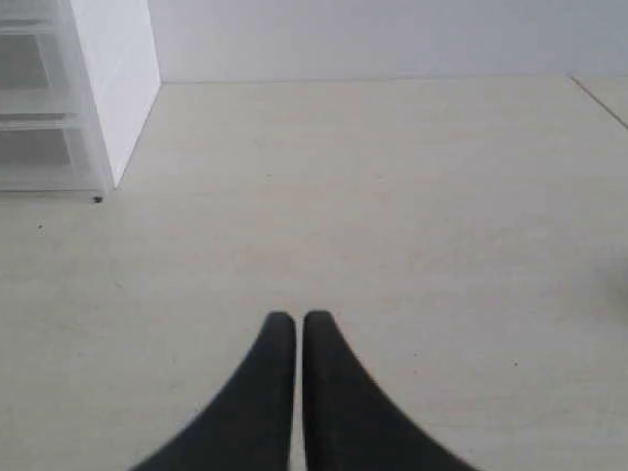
Distance of the point at x=210, y=49 from camera < 0.4 m? True or false?
False.
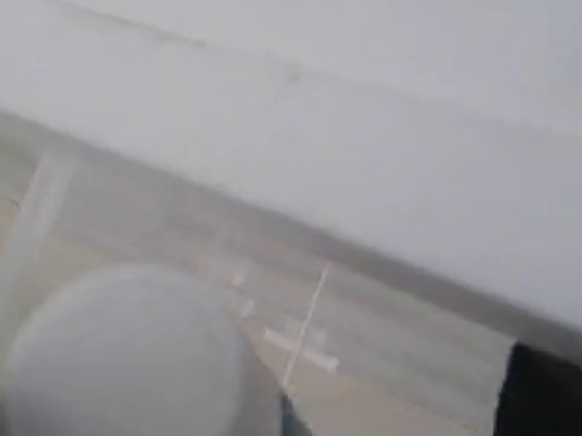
Distance of the point at x=324, y=0 from camera < 0.07 m? True or false?
False.
